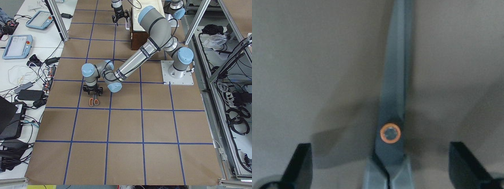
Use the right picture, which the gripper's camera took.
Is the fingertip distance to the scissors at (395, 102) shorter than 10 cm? yes
